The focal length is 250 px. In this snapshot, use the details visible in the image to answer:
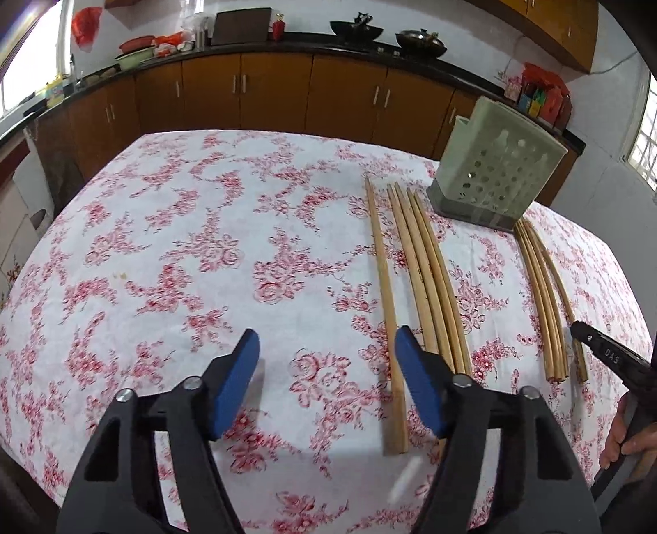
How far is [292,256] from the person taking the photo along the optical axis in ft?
0.642

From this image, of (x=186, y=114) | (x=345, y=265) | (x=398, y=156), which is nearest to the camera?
(x=345, y=265)

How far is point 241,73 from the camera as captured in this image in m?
0.995

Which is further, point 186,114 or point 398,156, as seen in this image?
point 186,114

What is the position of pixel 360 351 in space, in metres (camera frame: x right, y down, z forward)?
(0.021, 0.054, 0.154)

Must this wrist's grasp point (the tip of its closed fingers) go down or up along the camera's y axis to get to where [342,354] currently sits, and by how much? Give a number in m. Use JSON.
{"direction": "down", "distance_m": 0.020}

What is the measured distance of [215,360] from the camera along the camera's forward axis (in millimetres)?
89

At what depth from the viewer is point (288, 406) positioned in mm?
126

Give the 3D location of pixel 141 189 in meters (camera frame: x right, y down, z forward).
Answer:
(-0.217, -0.090, 0.227)

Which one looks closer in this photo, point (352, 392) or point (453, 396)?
point (453, 396)

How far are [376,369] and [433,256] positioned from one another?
0.117m

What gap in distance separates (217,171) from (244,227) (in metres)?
0.108

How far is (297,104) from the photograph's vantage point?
1155 millimetres

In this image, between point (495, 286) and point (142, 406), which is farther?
point (495, 286)

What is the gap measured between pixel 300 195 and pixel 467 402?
0.231 meters

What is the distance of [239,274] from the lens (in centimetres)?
17.8

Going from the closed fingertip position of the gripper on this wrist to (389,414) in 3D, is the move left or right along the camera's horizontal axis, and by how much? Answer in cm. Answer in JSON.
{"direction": "right", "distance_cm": 3.6}

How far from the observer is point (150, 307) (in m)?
0.147

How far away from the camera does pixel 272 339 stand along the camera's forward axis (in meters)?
0.151

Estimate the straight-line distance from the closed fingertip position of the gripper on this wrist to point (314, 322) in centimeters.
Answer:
3.4

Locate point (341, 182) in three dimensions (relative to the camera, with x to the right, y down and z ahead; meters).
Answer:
(0.016, -0.095, 0.273)

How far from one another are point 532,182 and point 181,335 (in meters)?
0.370

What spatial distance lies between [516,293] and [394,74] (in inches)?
50.55

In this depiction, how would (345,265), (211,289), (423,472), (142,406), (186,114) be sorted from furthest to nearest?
(186,114)
(345,265)
(211,289)
(423,472)
(142,406)

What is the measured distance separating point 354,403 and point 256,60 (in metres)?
1.456

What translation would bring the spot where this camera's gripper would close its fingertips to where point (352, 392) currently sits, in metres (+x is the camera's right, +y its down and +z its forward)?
(0.015, 0.039, 0.005)

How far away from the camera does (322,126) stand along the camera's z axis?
1.257 m
